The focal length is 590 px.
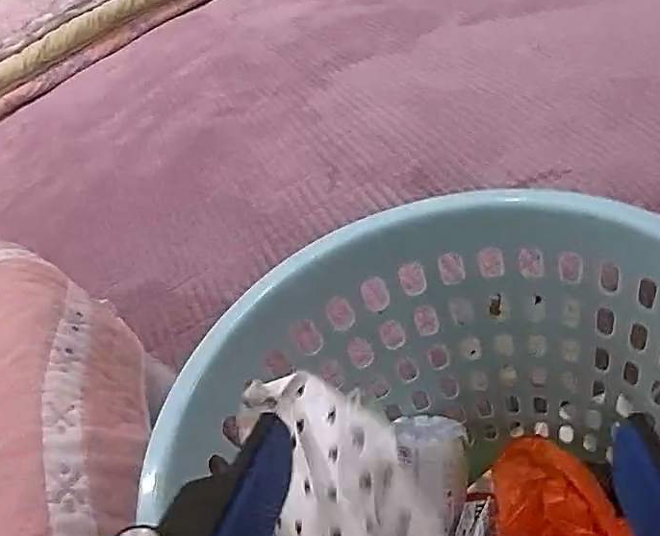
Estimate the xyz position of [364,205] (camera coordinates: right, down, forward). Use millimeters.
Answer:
(33, -62, 587)

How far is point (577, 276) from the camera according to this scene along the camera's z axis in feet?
0.90

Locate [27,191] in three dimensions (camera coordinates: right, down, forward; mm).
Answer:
(-538, -132, 941)

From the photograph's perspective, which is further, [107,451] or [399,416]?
[399,416]

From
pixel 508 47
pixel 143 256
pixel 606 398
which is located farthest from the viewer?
pixel 508 47

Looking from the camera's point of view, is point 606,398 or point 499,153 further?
point 499,153

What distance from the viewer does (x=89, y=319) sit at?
33.0cm

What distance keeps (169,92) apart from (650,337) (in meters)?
0.94

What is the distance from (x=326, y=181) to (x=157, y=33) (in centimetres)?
97.9

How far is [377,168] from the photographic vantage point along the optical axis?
0.63 m

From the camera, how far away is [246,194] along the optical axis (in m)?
0.67

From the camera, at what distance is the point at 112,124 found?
3.283 ft

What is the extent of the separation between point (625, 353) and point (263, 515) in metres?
0.25

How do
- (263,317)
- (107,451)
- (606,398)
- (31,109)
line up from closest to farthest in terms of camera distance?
(107,451) → (263,317) → (606,398) → (31,109)

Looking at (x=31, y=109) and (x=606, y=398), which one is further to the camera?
(x=31, y=109)

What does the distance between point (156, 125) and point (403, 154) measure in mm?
477

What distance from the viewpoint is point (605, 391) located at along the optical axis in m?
0.31

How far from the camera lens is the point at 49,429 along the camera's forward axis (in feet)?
0.80

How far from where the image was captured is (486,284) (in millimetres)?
303

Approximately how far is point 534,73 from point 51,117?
1.02 metres

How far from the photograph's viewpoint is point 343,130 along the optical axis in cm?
70.4

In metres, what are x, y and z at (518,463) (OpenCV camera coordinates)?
(0.090, 0.097, 0.272)

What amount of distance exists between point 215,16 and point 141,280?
893 mm
